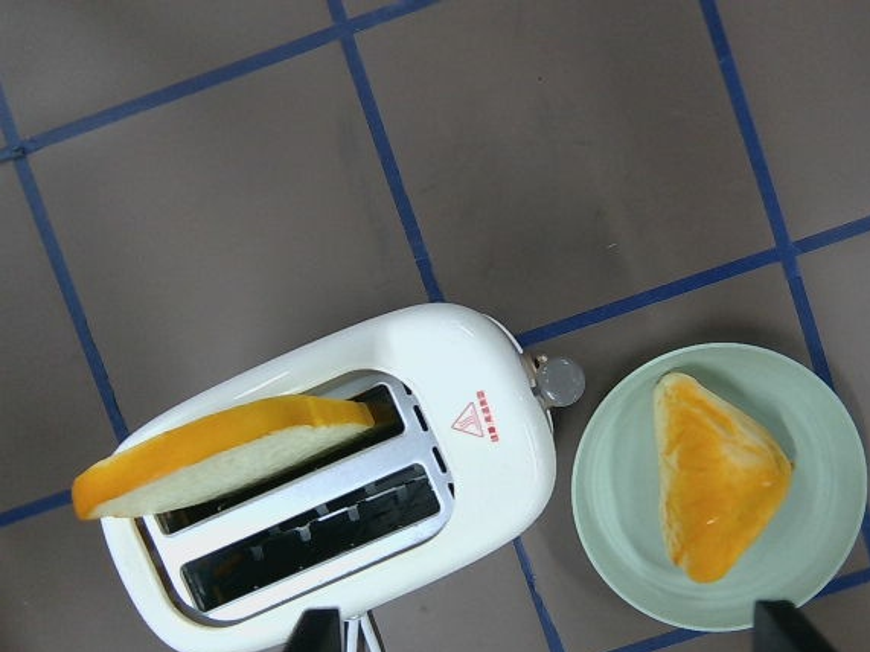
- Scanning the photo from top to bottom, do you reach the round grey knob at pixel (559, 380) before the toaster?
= yes
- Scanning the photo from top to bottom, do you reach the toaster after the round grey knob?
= yes
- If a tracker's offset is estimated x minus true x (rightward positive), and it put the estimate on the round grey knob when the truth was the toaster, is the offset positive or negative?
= positive
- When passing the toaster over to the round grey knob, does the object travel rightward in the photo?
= yes
